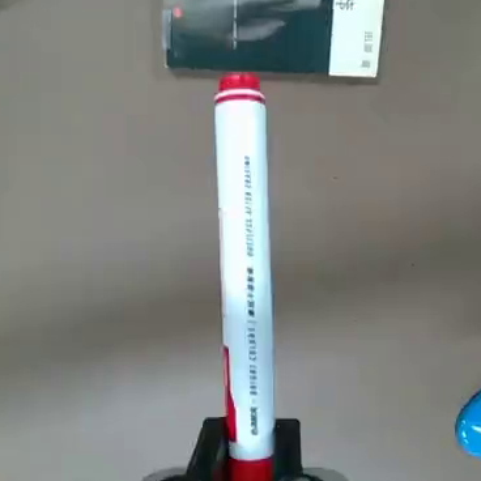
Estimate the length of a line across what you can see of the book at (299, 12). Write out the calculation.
Real size ≈ 21.0 cm
Edge pixels: (164, 12), (382, 12)
Apparent size = 382 − 164 = 218 px
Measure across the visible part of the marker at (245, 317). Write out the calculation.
Real size ≈ 1.4 cm
Edge pixels: (224, 318), (272, 317)
Apparent size = √((272 − 224)² + (318 − 317)²) = 48 px
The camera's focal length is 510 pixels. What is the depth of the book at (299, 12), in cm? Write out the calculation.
Distance = focal length × real size / apparent size = 510 × 21.0 / 218 = 49.1 cm
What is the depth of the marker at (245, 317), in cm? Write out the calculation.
Distance = focal length × real size / apparent size = 510 × 1.4 / 48 = 14.9 cm
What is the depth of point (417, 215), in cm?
60.5
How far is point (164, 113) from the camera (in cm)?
51.1
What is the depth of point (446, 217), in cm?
61.3
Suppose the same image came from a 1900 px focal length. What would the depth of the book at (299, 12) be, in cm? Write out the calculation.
Distance = focal length × real size / apparent size = 1900 × 21.0 / 218 = 183.0 cm
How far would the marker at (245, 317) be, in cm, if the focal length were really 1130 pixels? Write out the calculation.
Distance = focal length × real size / apparent size = 1130 × 1.4 / 48 = 33.0 cm
